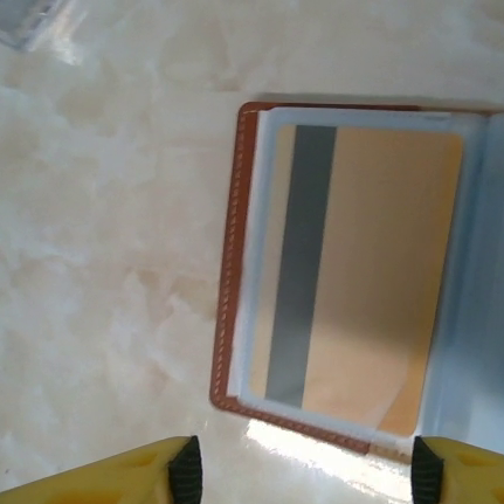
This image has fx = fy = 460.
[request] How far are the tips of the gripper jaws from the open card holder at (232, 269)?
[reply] 0.076 m in a straight line.
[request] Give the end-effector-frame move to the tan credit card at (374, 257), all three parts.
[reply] 0.019 m to the right, 0.023 m up and 0.052 m forward, relative to the hand.
